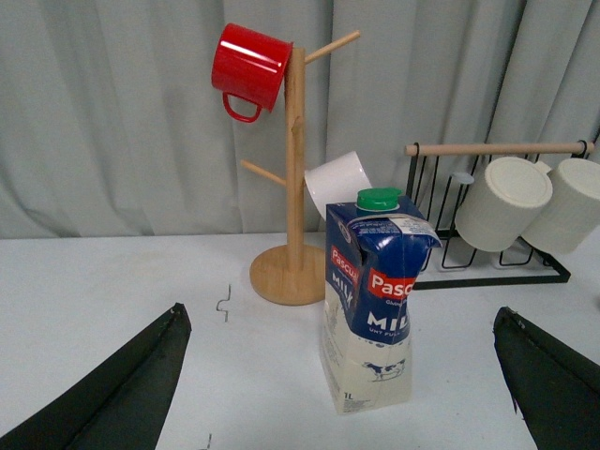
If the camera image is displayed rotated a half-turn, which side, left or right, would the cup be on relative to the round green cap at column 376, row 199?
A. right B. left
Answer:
A
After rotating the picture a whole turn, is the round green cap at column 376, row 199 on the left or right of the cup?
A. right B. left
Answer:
A
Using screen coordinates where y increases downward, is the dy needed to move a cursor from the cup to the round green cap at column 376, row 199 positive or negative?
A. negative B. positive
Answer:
B
